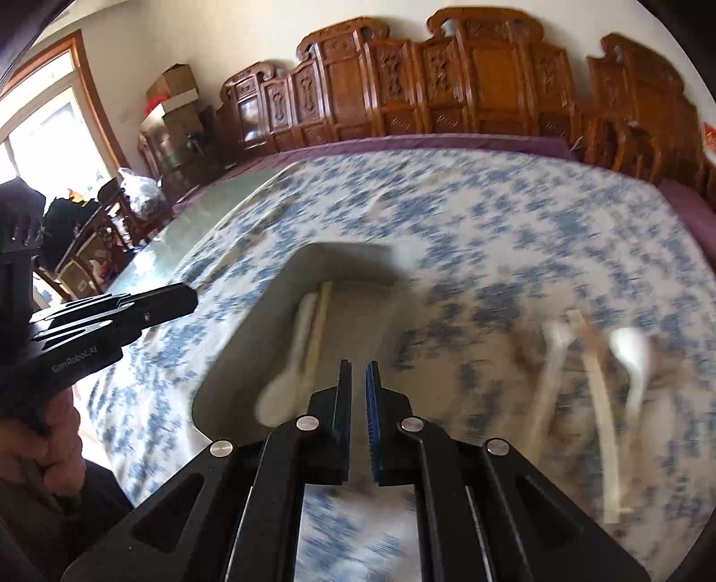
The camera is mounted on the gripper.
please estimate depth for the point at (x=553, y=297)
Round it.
The point at (x=553, y=297) has a depth from the camera of 22 centimeters.

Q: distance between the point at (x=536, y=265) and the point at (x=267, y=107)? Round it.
The direct distance between the point at (x=536, y=265) and the point at (x=267, y=107) works out to 171 centimeters.

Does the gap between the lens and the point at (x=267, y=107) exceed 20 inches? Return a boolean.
true

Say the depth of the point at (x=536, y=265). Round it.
From where the picture was taken, the point at (x=536, y=265) is about 26 centimeters away.

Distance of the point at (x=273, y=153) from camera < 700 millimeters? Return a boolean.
false

